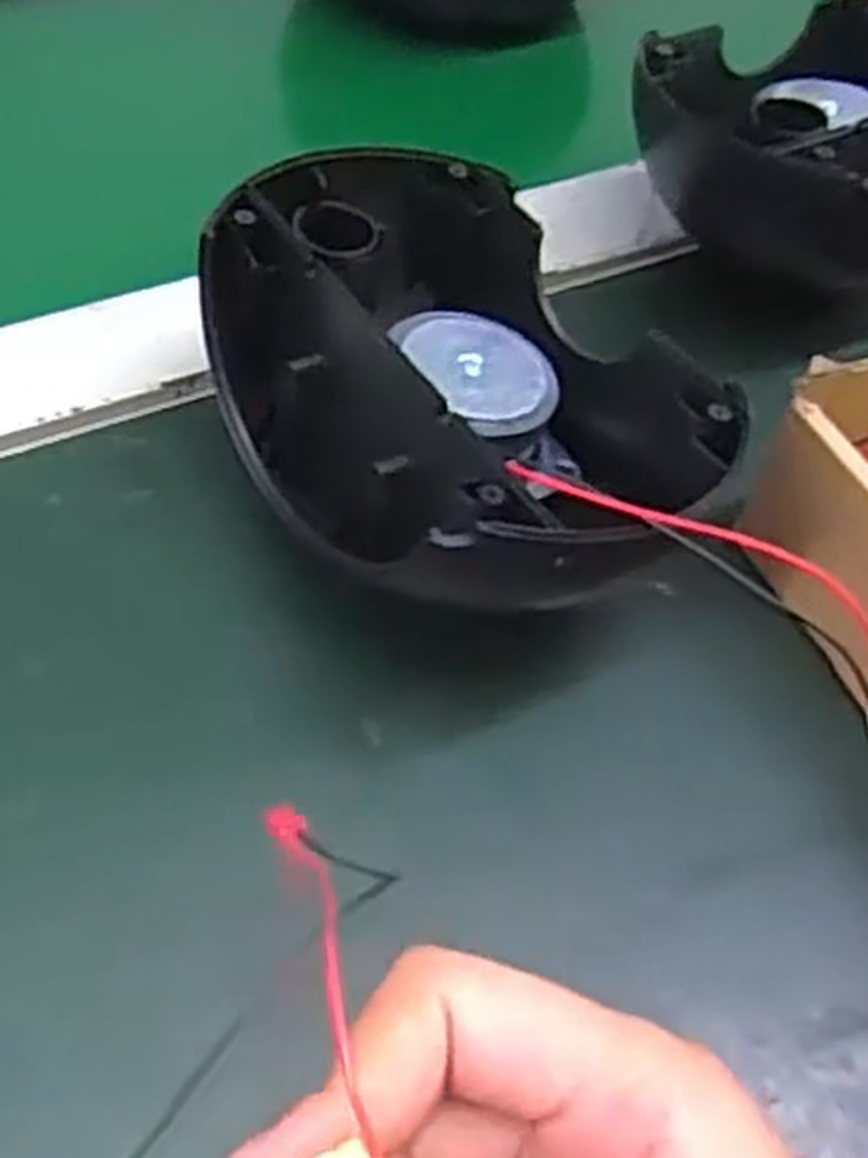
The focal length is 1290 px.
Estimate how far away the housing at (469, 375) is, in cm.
32.6
